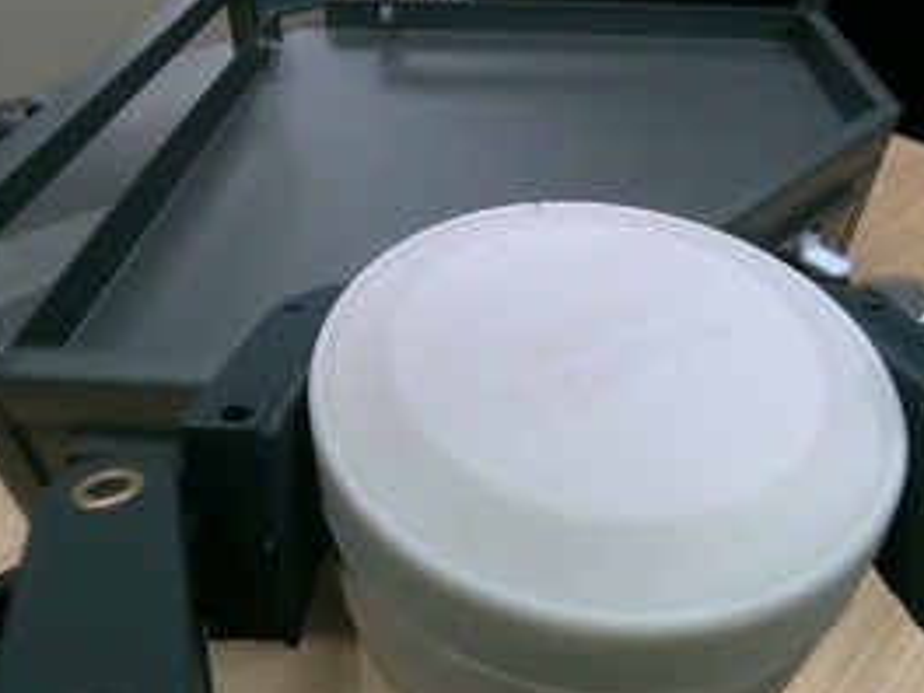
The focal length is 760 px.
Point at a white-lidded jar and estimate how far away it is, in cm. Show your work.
Position in the image: (610, 425)
Endpoints: (320, 459), (905, 451)
Size in pixels = sqrt((905 - 320)^2 + (459 - 451)^2) = 585 px
Physical size ≈ 5.3 cm
Depth = focal length * physical size / size in pixels = 760 * 5.3 / 585 = 6.9 cm
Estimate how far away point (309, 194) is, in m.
0.298
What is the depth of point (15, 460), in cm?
21.8
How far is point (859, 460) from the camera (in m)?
0.068
